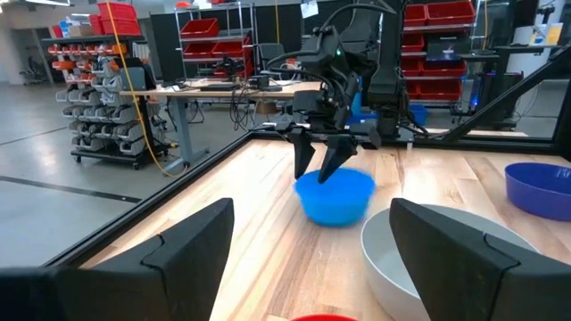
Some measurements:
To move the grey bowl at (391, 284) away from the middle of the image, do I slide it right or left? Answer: Right
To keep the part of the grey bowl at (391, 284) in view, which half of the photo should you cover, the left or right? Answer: Left
